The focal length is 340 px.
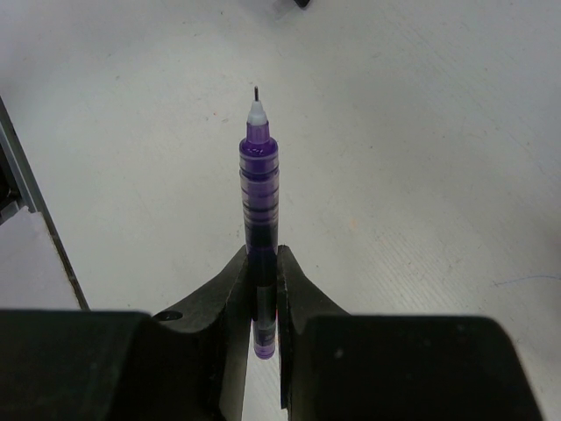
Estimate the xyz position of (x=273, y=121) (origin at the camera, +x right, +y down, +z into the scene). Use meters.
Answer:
(-0.007, -0.087, 0.318)

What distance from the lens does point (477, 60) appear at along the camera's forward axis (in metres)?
0.29

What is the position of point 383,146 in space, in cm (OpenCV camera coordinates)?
(8.7, -5.9, 29.0)

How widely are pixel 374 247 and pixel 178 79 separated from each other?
0.848ft

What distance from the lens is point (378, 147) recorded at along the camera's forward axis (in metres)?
0.29

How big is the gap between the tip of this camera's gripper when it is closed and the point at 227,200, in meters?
0.17

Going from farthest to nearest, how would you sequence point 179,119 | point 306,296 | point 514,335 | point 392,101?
1. point 179,119
2. point 392,101
3. point 514,335
4. point 306,296

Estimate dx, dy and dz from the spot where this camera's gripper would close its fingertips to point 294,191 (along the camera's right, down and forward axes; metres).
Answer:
(0.019, -0.037, 0.150)

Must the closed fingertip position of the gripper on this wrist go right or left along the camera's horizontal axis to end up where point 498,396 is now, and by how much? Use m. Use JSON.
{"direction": "right", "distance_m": 0.025}

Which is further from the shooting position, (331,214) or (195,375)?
(331,214)

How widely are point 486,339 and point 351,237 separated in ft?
0.82

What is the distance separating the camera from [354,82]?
0.31 m

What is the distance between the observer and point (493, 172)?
0.27 meters

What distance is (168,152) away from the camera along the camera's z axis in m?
0.34

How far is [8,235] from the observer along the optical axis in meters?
0.35

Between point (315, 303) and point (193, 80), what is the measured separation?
0.32 metres

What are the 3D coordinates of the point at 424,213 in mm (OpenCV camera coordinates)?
(114, -2, 271)

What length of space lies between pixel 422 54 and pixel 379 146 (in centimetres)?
9.4

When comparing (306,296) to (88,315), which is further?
(306,296)

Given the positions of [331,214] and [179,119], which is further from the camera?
[179,119]

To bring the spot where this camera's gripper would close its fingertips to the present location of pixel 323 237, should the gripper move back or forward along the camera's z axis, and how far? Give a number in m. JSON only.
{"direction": "forward", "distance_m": 0.136}

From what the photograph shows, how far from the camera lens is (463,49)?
0.29 metres

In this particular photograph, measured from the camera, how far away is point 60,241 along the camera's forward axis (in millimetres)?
342

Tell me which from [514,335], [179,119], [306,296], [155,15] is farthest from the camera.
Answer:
[155,15]

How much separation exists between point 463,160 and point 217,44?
261 mm

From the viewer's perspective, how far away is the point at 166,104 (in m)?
0.35

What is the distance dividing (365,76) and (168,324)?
0.977ft
